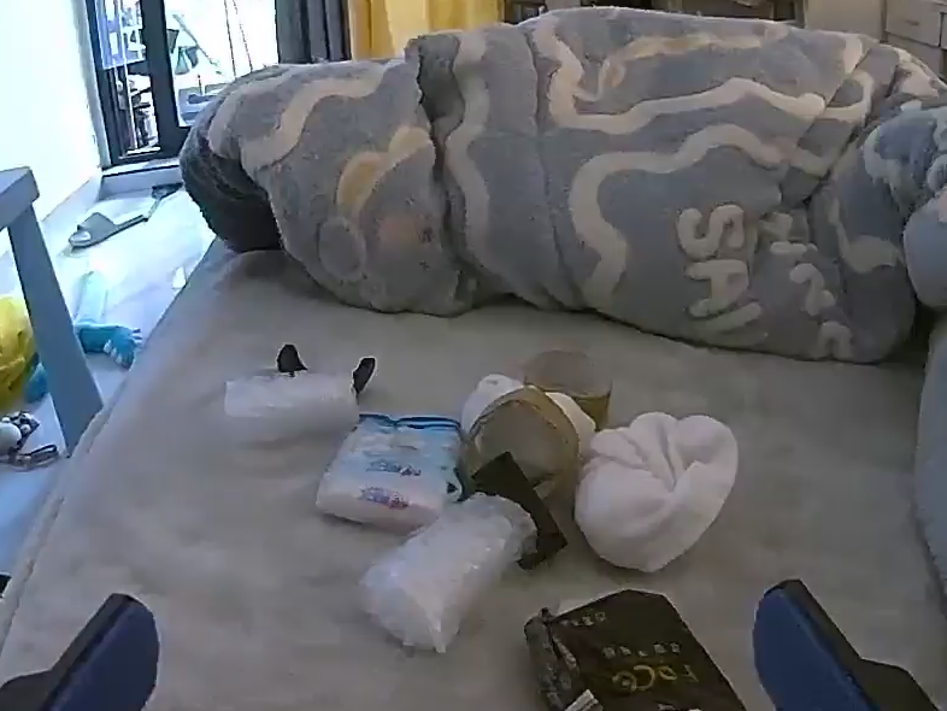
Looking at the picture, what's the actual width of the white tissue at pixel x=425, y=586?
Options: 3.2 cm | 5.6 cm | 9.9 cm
3.2 cm
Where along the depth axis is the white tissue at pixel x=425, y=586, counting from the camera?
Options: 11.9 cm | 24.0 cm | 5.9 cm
24.0 cm
